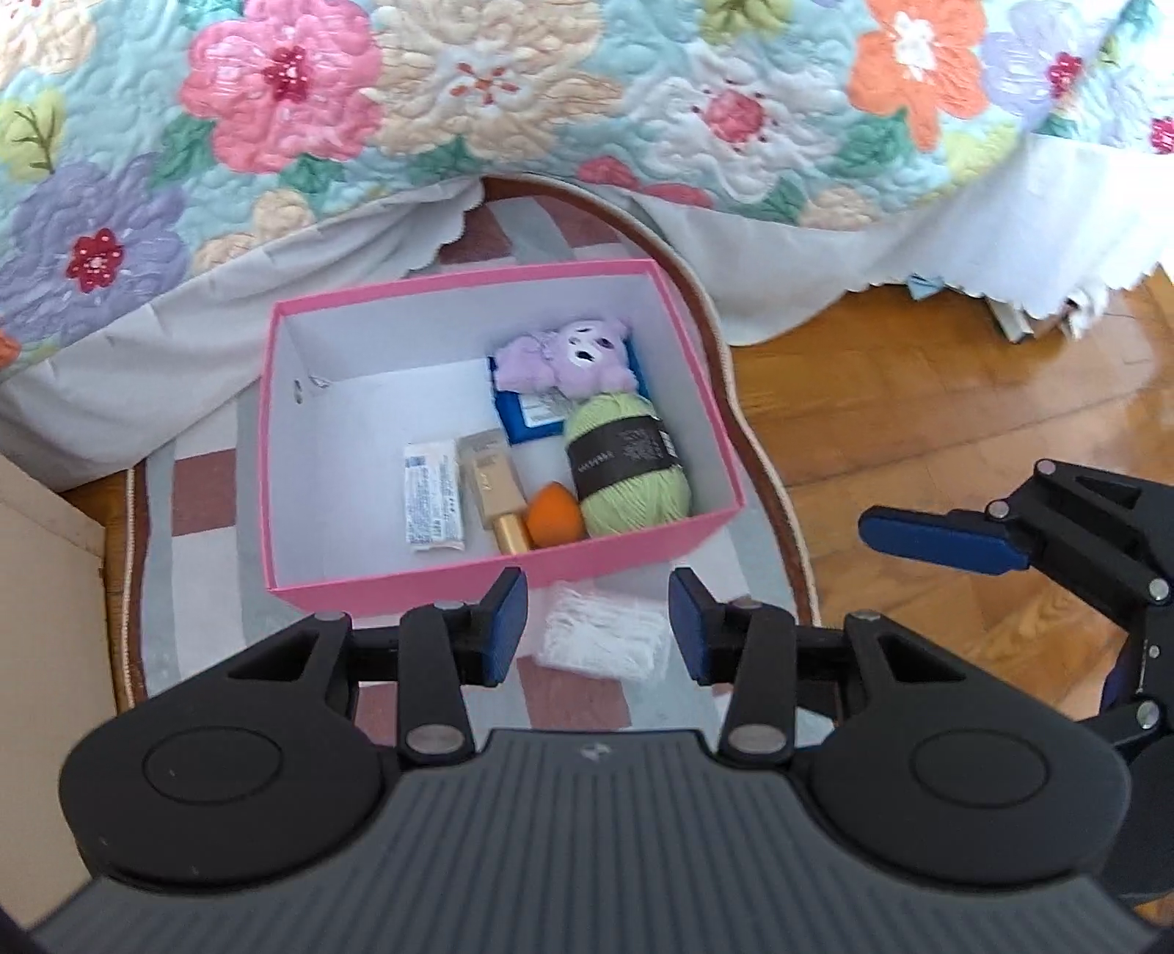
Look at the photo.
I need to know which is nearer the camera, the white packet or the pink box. The pink box
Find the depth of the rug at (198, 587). 13 inches
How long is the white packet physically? 3 inches
